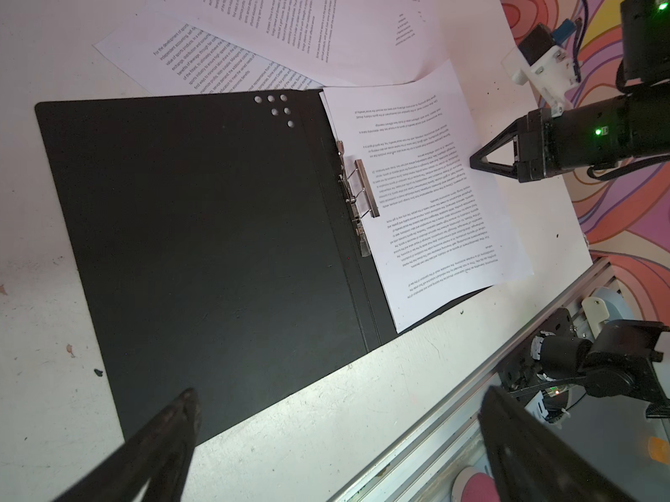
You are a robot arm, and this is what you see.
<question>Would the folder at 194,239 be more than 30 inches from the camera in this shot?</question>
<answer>no</answer>
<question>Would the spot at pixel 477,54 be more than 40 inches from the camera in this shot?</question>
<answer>no</answer>
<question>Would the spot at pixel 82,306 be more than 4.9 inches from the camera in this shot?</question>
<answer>yes</answer>
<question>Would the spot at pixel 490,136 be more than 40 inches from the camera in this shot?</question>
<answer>no</answer>
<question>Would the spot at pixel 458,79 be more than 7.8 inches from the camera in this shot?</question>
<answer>yes</answer>
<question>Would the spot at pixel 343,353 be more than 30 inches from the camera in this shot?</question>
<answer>no</answer>
